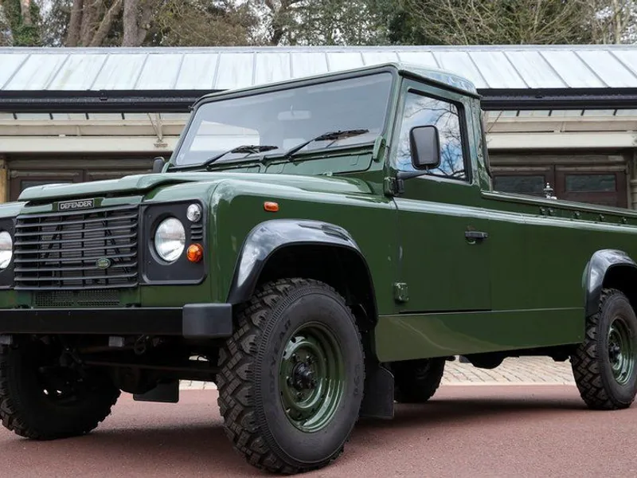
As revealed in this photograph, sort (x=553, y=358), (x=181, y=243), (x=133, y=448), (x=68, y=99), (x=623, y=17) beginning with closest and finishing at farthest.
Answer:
1. (x=181, y=243)
2. (x=133, y=448)
3. (x=553, y=358)
4. (x=68, y=99)
5. (x=623, y=17)

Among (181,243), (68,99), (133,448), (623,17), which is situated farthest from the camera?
(623,17)

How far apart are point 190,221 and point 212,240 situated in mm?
161

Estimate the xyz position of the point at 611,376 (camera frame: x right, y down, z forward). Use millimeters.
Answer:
(2422, 1134, 7578)

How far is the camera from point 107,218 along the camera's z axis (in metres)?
4.76

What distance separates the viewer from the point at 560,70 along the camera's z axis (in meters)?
18.5

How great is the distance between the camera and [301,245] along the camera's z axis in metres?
4.77

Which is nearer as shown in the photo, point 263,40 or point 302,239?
point 302,239

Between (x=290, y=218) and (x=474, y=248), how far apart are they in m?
1.90

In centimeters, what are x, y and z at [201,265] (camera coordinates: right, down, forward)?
(-57, 13, 446)

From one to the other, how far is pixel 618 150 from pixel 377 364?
47.1 feet

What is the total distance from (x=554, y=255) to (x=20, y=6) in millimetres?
34819

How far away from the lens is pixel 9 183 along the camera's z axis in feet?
58.1

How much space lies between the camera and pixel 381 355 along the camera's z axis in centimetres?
539

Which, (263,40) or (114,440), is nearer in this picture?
(114,440)

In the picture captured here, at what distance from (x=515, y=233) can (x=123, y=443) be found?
10.2 ft

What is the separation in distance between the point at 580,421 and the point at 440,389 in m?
3.26

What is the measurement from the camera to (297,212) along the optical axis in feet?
15.9

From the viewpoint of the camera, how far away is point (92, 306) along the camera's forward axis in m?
4.82

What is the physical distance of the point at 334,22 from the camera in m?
34.6

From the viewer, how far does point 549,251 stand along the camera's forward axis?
704cm

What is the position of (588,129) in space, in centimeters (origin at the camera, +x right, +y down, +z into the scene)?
(523, -212, 1777)
